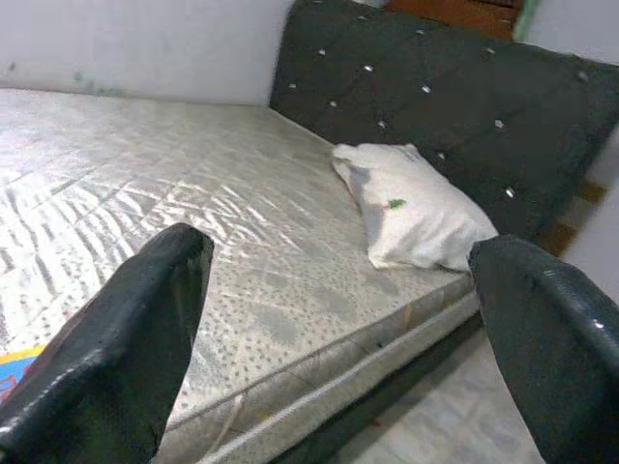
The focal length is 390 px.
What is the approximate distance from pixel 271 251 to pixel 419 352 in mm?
439

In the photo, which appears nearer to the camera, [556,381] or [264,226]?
[556,381]

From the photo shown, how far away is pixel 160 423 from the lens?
75 mm

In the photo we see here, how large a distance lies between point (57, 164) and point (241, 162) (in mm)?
500

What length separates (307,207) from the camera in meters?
1.09

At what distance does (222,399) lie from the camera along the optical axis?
52.8 cm

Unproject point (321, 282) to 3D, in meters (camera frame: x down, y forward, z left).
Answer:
(0.115, 0.813, -0.022)

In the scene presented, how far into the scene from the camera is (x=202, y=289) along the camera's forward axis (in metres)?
0.10

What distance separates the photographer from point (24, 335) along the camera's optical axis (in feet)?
1.67

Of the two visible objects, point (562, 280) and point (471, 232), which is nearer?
point (562, 280)

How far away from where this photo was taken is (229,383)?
1.813 ft

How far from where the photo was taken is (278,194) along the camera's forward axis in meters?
1.11

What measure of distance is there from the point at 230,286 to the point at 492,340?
2.176ft

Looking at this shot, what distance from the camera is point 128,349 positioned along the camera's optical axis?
61 mm

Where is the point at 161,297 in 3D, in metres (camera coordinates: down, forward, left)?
(0.013, 0.072, 0.027)

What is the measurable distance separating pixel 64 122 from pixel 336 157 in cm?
82.5

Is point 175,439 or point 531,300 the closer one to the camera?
point 531,300

